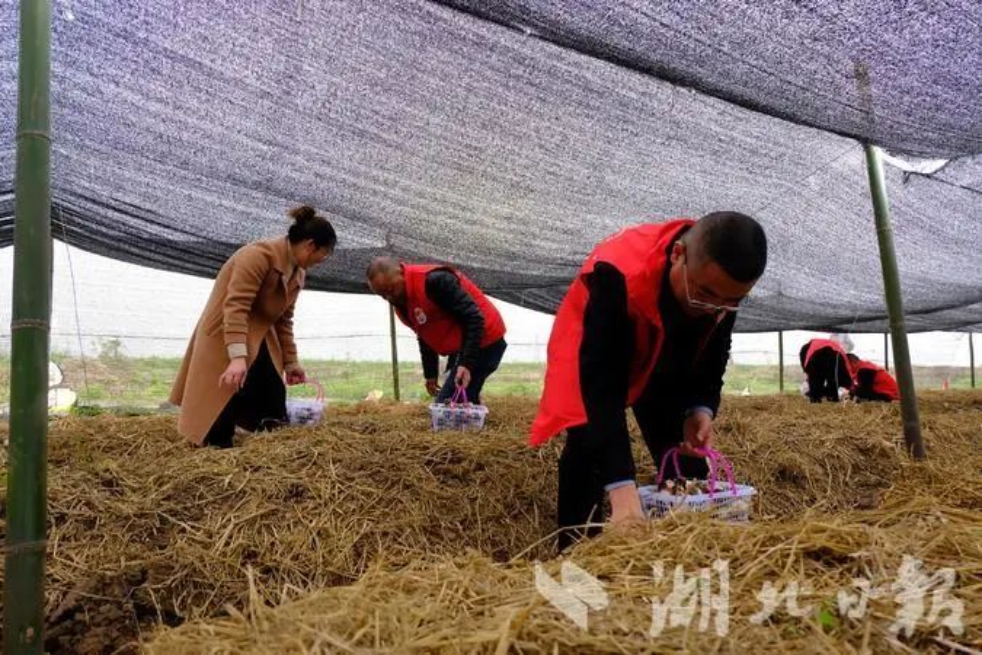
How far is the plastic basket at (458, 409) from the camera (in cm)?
396.2
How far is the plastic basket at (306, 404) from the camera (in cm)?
424.2
